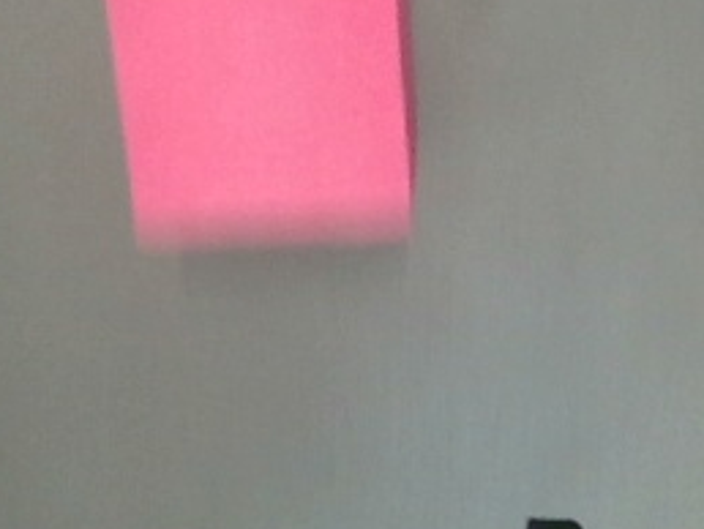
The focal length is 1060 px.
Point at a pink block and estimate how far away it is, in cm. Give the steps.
Position in the image: (255, 31)
Edges: (118, 88), (404, 75)
Apparent size = √((404 − 118)² + (88 − 75)²) = 286 px
Actual size ≈ 6.1 cm
Depth = focal length × actual size / apparent size = 1060 × 6.1 / 286 = 22.6 cm
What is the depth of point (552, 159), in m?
0.278
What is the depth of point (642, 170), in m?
0.275
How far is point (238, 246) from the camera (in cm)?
29.7
